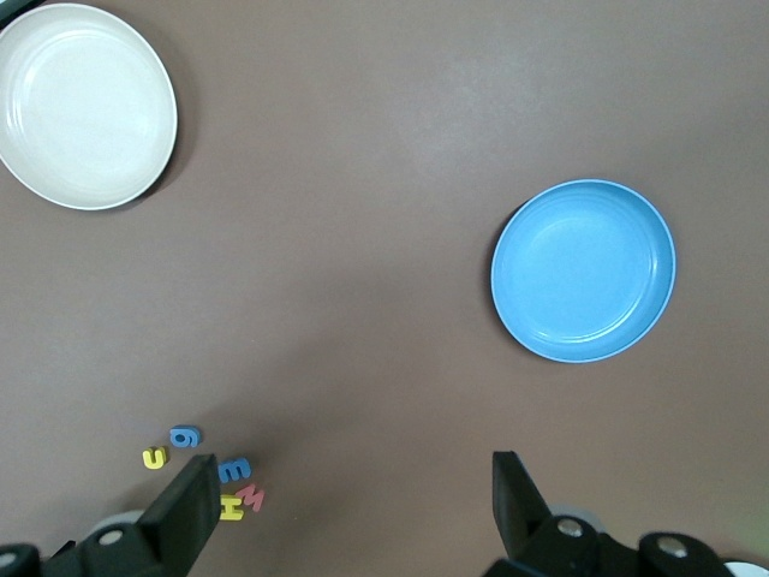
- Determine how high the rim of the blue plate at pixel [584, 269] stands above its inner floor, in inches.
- 0.8 inches
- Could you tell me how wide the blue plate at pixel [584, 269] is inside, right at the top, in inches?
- 7.3 inches
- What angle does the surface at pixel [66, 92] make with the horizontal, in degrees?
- 2 degrees
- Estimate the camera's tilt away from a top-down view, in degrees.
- 10 degrees
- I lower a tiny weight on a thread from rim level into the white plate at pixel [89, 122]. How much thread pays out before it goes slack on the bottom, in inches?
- 0.5 inches
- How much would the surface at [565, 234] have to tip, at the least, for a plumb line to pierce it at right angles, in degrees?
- 1 degree
